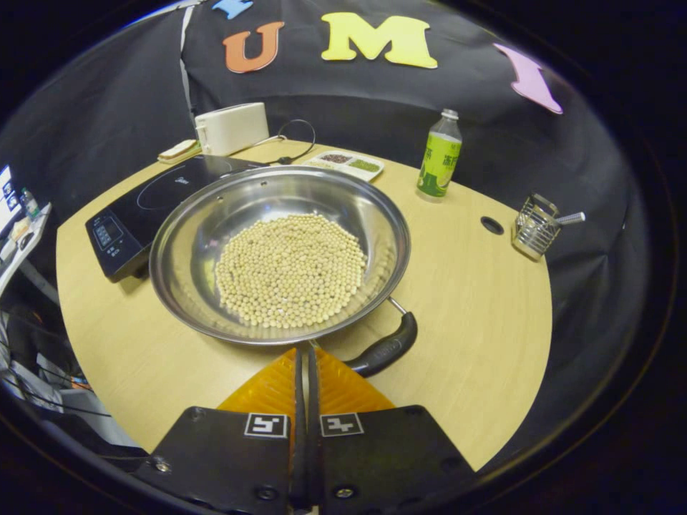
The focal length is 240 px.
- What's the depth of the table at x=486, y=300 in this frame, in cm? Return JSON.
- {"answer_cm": 26.4}
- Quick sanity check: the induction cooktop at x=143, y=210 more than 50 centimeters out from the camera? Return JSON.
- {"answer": false}
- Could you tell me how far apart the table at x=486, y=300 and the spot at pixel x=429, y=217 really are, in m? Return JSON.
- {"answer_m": 0.195}
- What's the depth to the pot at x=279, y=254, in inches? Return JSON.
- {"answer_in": 10.3}
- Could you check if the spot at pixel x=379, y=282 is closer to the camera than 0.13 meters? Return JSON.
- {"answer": false}
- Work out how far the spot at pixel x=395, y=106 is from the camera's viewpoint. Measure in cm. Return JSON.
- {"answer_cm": 52.3}
